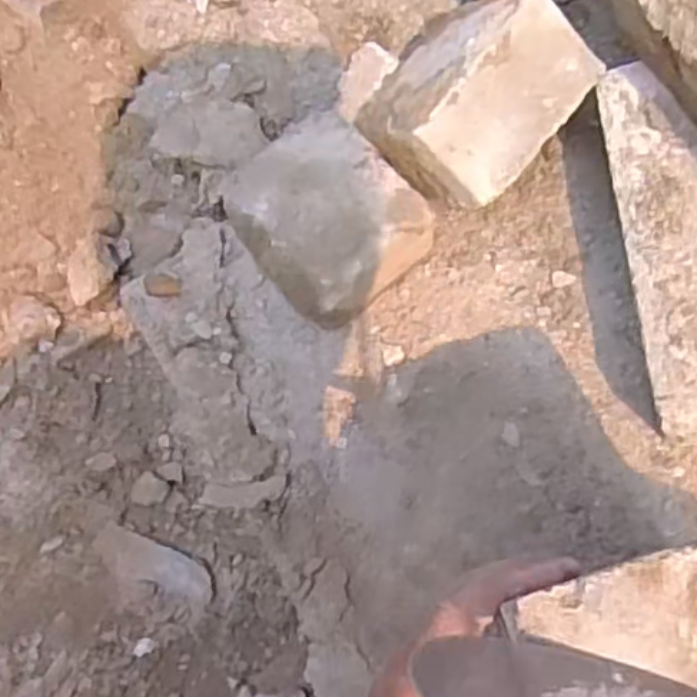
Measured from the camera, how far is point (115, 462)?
23.59 inches

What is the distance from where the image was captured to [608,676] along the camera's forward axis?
0.269m

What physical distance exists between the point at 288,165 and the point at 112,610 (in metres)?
0.309

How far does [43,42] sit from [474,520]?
0.506 metres

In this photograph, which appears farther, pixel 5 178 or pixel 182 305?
pixel 5 178

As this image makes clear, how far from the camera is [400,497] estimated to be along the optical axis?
50.9 centimetres

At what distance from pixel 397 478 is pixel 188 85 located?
31.7 cm

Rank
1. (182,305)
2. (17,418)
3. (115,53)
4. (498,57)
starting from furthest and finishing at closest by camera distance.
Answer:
(115,53) → (17,418) → (182,305) → (498,57)

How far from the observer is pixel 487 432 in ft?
1.693

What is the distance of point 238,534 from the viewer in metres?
0.575

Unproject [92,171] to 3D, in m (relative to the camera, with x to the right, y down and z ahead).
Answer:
(-0.198, -0.137, 0.670)

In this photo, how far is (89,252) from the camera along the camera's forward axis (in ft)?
2.045

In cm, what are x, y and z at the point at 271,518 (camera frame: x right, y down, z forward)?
(-4.6, 10.2, 51.3)

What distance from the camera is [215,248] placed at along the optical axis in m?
0.567

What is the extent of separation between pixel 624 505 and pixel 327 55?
359 mm

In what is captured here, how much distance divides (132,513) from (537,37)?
0.393 m

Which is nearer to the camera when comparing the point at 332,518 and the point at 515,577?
the point at 515,577

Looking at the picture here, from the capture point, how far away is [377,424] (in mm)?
526

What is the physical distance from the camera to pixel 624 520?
483mm

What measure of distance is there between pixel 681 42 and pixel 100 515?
17.90 inches

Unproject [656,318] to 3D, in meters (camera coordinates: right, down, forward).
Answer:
(0.161, -0.016, 0.449)

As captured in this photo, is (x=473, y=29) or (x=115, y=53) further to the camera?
(x=115, y=53)

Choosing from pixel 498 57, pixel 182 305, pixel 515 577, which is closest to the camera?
pixel 515 577
